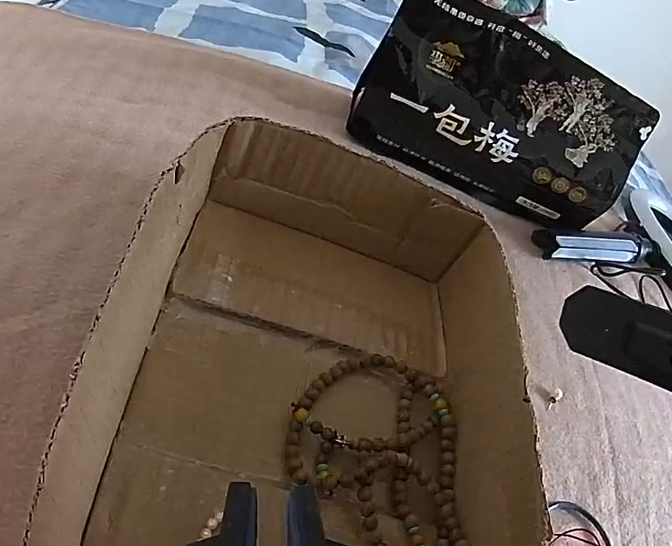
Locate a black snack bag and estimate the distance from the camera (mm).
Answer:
(506, 109), 397 mm

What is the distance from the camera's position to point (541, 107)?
393 mm

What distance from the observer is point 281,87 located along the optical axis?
442 millimetres

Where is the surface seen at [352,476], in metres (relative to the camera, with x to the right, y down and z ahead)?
(0.008, 0.089, 0.224)

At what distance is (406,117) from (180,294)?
0.24 metres

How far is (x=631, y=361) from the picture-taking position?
12.6 centimetres

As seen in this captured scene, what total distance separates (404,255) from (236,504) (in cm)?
24.3

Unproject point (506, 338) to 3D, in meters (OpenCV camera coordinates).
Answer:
(0.085, 0.030, 0.255)

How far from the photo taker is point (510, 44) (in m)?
0.36

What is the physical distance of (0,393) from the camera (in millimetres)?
189

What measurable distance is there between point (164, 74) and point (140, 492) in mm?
329

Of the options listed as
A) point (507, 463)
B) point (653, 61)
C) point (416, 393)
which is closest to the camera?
point (507, 463)

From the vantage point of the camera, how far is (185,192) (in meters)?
0.26

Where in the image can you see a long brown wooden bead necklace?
(389, 460)

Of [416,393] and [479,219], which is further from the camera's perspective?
[479,219]

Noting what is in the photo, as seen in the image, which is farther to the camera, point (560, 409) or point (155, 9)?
point (155, 9)

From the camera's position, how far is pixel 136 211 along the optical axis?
286mm

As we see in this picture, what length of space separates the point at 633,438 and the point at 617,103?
260mm

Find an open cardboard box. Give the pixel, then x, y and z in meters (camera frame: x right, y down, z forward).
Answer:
(94, 356), at (-0.079, 0.026, 0.161)

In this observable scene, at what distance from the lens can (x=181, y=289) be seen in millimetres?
256
